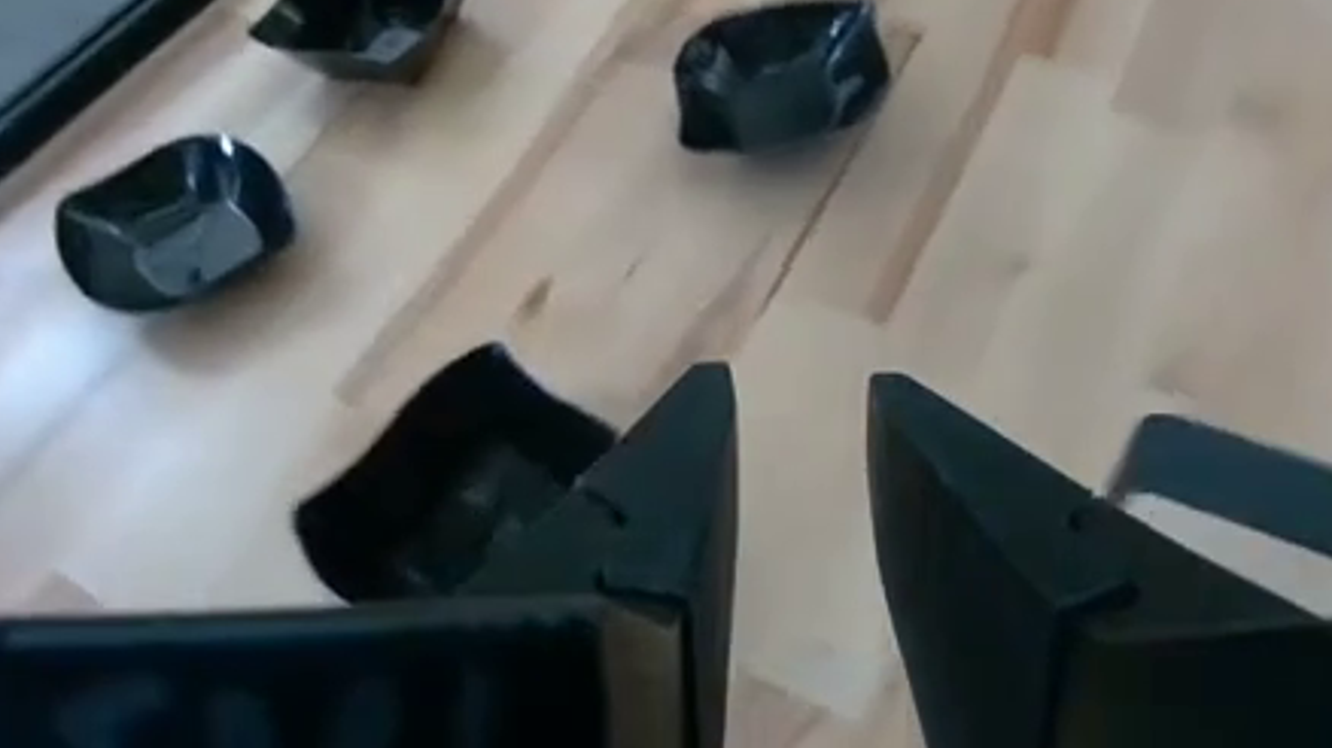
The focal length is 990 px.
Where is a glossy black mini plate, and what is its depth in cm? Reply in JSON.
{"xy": [168, 229], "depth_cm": 39.8}
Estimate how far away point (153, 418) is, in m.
0.371
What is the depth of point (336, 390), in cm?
37.0
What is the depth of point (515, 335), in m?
0.375
